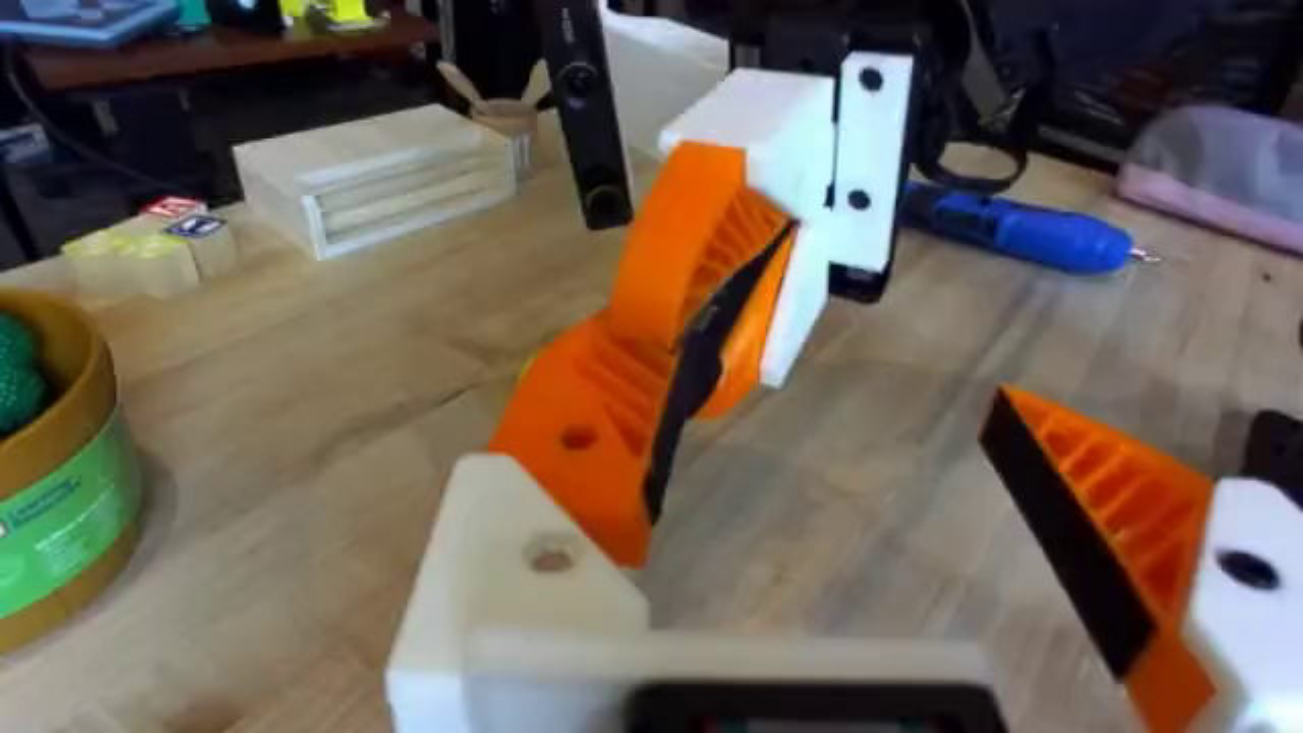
Q1. What is the distance between the camera and the pale wooden box in mm? Roughly is fine.
A1. The distance from the camera to the pale wooden box is 570 mm.

Q2. please estimate depth for the screwdriver
Report lengths in mm. Roughly is fine.
A2. In this image, the depth of the screwdriver is roughly 607 mm.

Q3. Could you tell me how long the pale wooden box is in the real world in mm? Roughly is fine.
A3. The length of the pale wooden box is about 212 mm.

Q4. For the log: distance between the pale wooden box at (359,182) and the screwdriver at (1061,241) in mm? Roughly is fine.
A4. Between the pale wooden box at (359,182) and the screwdriver at (1061,241), the distance is 563 mm.

